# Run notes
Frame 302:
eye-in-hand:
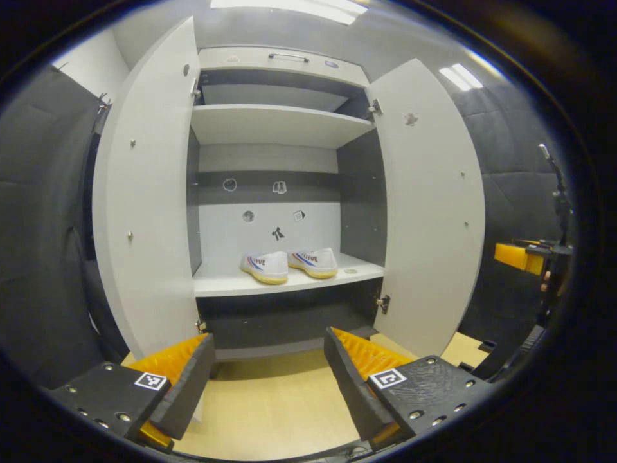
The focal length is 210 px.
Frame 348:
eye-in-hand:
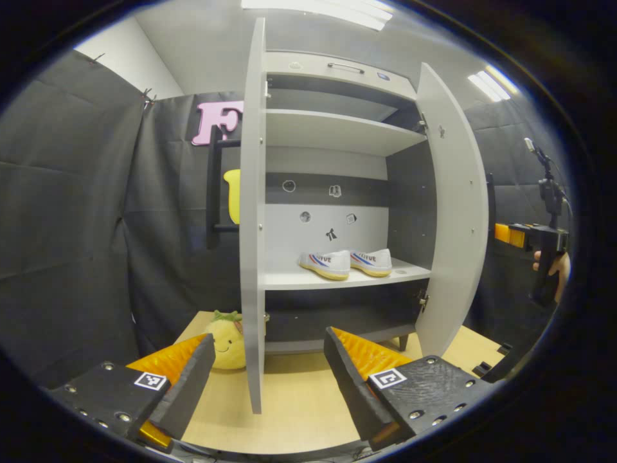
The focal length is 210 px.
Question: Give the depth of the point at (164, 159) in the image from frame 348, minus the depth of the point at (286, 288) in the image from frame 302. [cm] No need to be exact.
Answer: 37 cm.

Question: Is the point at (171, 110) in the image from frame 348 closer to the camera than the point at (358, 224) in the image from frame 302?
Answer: No.

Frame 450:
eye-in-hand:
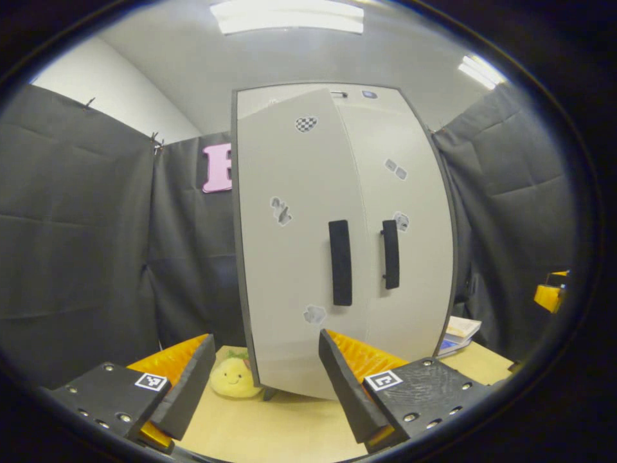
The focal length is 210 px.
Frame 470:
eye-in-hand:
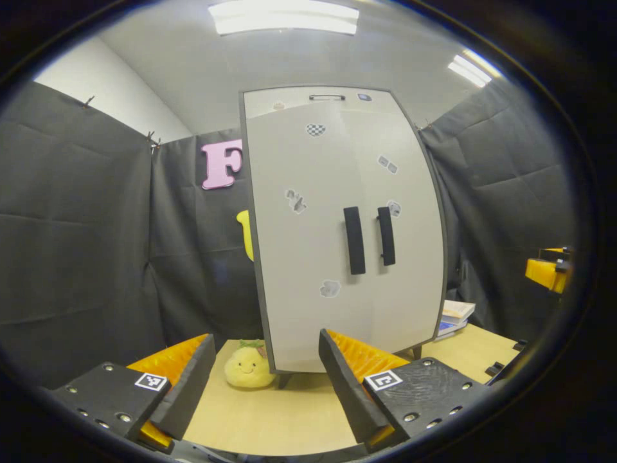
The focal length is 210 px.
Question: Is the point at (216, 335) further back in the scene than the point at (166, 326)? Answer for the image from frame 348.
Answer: No.

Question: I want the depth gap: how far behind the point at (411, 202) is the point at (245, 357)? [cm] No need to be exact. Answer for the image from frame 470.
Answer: 10 cm.

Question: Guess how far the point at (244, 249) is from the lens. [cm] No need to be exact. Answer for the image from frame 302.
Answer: 62 cm.

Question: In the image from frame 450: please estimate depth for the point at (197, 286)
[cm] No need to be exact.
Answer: 92 cm.

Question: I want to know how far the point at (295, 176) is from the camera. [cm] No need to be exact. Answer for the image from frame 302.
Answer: 67 cm.

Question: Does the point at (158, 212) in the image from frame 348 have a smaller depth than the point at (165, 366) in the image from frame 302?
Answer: No.

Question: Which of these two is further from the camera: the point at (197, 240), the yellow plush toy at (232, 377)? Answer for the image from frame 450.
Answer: The point at (197, 240).

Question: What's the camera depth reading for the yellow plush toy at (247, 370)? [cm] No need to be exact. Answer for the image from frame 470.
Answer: 58 cm.

